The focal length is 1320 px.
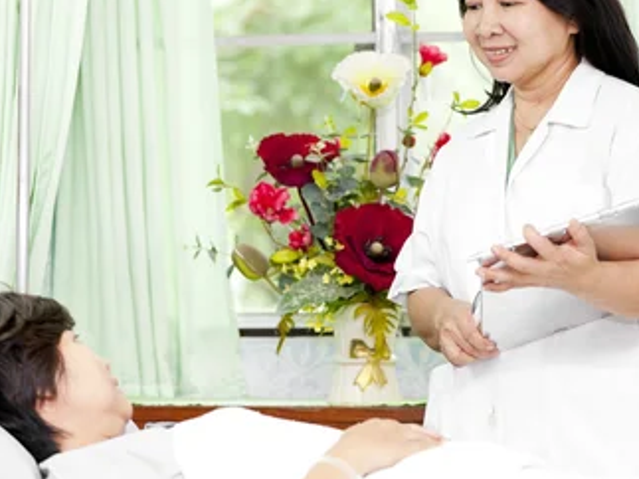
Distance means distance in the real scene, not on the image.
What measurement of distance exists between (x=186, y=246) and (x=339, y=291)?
0.61m

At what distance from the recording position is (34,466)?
155 centimetres

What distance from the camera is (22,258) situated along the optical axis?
280cm

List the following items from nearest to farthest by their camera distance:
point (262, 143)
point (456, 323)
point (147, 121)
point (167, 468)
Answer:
point (167, 468), point (456, 323), point (262, 143), point (147, 121)

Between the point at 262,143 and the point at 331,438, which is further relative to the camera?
the point at 262,143

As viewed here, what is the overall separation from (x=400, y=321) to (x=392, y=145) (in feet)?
1.84

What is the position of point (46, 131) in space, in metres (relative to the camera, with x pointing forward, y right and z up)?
(3.15, -0.65, 0.26)

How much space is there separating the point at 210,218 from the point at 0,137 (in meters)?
0.53

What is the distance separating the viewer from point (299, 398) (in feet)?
10.5

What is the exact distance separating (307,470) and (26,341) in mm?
395

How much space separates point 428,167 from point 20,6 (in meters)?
0.97

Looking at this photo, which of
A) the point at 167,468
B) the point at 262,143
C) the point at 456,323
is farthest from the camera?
the point at 262,143

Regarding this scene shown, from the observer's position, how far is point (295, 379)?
3235mm

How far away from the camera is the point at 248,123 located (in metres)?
3.54

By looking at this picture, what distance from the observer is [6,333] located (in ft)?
5.53

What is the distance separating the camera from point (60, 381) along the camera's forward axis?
1680 mm

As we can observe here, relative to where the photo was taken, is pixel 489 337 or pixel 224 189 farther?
pixel 224 189

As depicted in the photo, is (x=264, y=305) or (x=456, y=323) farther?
(x=264, y=305)

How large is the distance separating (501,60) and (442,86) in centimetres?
130

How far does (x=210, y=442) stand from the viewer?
65.9 inches

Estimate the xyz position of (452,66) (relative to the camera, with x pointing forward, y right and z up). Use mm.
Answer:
(3412, 343, 448)

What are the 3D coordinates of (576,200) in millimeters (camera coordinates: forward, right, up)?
(2024, 395, 59)

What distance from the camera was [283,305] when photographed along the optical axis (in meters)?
2.69
